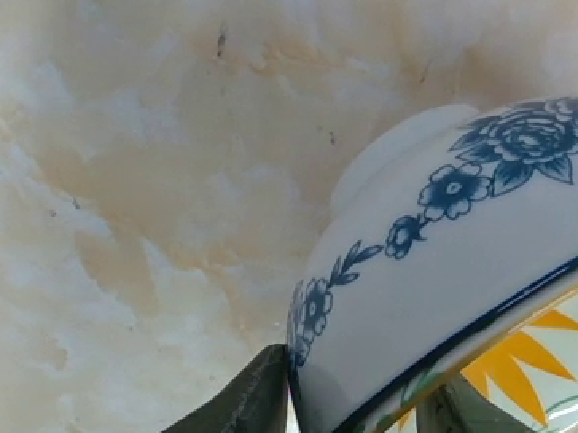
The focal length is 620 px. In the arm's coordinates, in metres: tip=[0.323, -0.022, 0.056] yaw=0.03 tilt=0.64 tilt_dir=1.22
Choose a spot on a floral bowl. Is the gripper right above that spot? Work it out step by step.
Floral bowl: at (473, 217)
Going straight down, the gripper lands at: (316, 310)
Offset right in the picture ≈ 0.011 m
Offset up in the picture ≈ 0.042 m
Picture right, in the arm's axes = (cos(yaw), sin(yaw)) = (cos(0.03), sin(0.03)) = (1.000, 0.030)
Picture up, in the arm's axes = (-sin(yaw), cos(yaw)) = (-0.030, 1.000)
Move = offset right × picture right + offset up × picture up = 0.011 × (1.000, 0.030) + 0.042 × (-0.030, 1.000) = (0.010, 0.042) m
Target = tip + move = (0.323, -0.022) + (0.010, 0.042) = (0.333, 0.020) m
Distance to move = √(0.010² + 0.042²) = 0.043 m
Lined up (within 0.02 m)? 0.043 ≥ 0.02, so no
